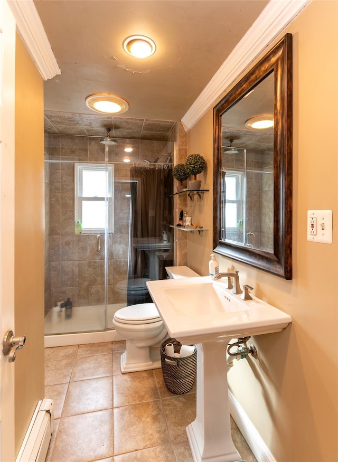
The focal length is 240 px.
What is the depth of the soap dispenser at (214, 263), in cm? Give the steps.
Endpoints: (213, 253), (214, 277)
Physical size ≈ 17.2 cm
Size in pixels = sqrt((214 - 213)^2 + (277 - 253)^2) = 24 px
Depth = focal length * physical size / size in pixels = 240 * 17.2 / 24 = 172.0 cm
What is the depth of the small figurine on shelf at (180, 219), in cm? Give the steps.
Endpoints: (181, 210), (179, 226)
Physical size ≈ 16.9 cm
Size in pixels = sqrt((181 - 179)^2 + (226 - 210)^2) = 16 px
Depth = focal length * physical size / size in pixels = 240 * 16.9 / 16 = 253.5 cm
